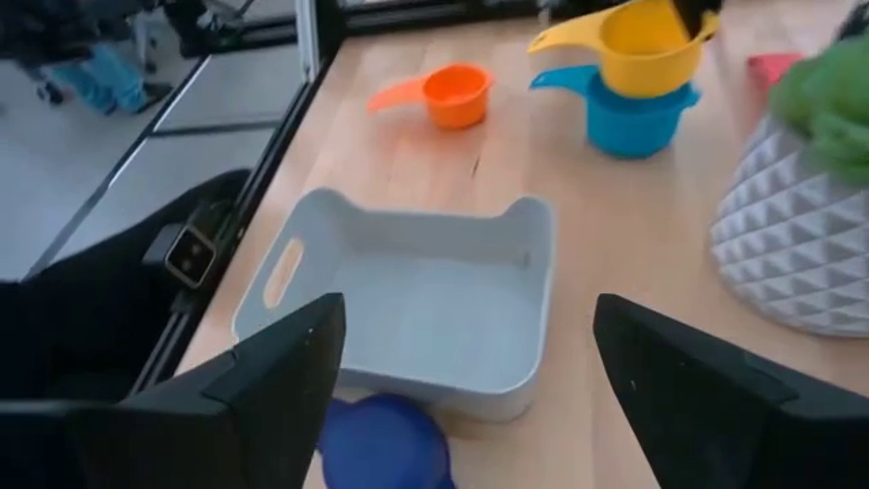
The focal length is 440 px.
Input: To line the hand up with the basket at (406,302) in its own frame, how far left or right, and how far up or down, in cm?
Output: Move the gripper 3.4 cm to the left and 11.4 cm down.
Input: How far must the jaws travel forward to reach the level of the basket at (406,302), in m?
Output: The basket at (406,302): 0.219 m.
